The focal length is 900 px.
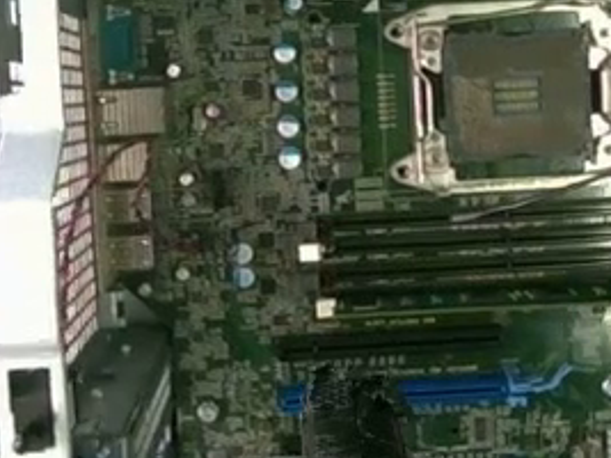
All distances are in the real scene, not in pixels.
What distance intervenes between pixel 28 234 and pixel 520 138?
21.4 centimetres

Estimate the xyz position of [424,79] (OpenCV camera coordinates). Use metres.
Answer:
(0.047, -0.059, 0.351)

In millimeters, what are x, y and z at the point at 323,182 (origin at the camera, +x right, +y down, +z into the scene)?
(7, -19, 359)

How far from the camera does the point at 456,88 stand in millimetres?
353

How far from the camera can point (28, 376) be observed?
0.214m

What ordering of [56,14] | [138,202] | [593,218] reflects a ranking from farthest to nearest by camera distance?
[593,218] → [138,202] → [56,14]

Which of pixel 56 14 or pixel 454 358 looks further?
pixel 454 358

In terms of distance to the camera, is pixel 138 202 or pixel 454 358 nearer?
pixel 138 202

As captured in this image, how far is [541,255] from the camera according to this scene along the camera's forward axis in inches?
14.30

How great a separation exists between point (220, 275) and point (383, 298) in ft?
0.213

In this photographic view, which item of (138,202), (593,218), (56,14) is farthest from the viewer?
(593,218)

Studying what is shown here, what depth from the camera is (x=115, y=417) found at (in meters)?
0.272

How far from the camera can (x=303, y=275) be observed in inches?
14.32

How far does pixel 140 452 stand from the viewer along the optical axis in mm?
285

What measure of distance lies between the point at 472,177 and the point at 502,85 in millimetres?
38

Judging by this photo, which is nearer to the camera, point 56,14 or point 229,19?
point 56,14

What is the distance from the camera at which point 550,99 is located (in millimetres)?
355

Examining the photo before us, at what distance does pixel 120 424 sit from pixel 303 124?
0.460ft

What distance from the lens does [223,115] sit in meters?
0.351

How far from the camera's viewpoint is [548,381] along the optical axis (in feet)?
1.181

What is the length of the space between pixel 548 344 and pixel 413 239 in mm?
71

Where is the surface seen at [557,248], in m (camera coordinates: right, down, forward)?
(0.101, 0.007, 0.363)

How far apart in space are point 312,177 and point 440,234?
2.20 inches
